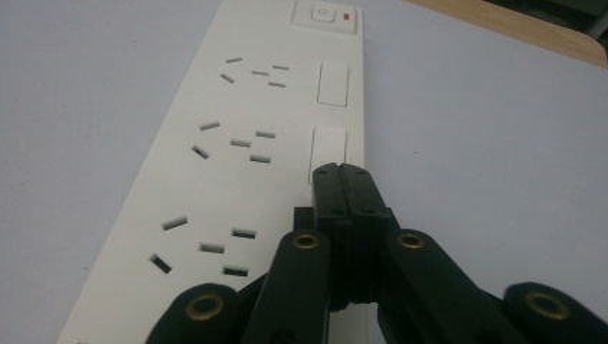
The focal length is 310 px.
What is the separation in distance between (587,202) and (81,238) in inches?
9.41

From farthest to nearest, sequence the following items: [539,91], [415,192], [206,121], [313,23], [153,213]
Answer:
[539,91]
[313,23]
[415,192]
[206,121]
[153,213]

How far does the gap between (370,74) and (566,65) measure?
15.6 cm

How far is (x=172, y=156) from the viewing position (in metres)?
0.120

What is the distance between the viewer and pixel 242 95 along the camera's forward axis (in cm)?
14.1

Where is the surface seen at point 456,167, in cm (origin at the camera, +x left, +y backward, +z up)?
(-8.0, -16.5, 0.2)

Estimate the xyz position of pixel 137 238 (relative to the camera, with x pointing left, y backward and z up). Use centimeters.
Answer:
(5.4, -10.1, -2.2)

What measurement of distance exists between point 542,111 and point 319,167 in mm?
173

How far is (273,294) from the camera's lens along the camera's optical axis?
0.056 metres

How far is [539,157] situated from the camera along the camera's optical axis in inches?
6.92

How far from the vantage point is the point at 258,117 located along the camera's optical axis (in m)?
0.136

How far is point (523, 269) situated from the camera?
0.137 m

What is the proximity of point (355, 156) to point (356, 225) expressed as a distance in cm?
5.9

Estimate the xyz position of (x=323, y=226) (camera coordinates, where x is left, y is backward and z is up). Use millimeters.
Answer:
(-5, -75, -13)

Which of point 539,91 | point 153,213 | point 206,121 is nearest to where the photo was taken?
point 153,213

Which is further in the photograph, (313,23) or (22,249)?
(313,23)

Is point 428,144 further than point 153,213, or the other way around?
point 428,144

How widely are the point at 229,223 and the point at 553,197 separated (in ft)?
0.538

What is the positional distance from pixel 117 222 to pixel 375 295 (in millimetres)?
85

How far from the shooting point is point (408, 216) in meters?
0.145

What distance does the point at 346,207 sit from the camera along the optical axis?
0.258ft

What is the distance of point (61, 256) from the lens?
0.118 metres

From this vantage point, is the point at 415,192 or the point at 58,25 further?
the point at 58,25
